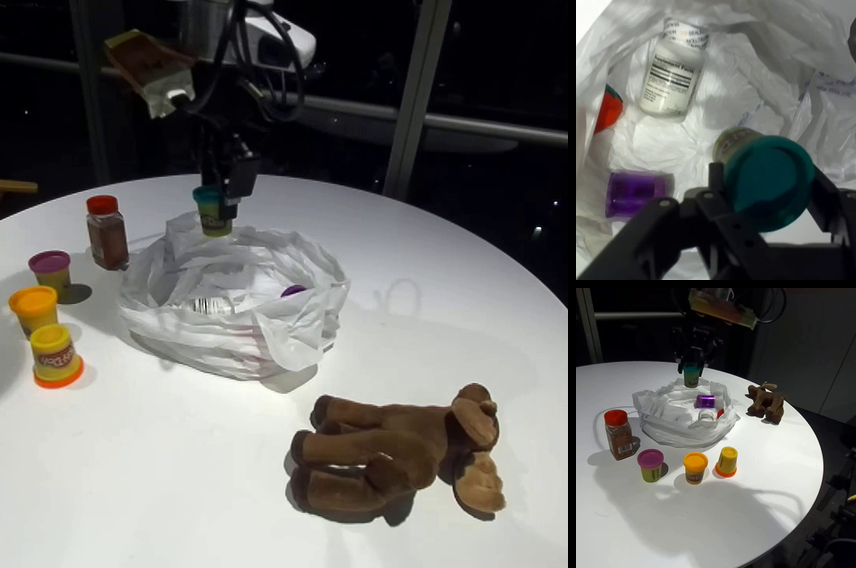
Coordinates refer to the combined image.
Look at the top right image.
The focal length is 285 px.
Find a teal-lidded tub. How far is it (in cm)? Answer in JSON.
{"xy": [767, 179], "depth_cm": 15.2}
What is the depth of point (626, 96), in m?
0.280
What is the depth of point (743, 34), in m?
0.281
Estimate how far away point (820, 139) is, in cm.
29.1
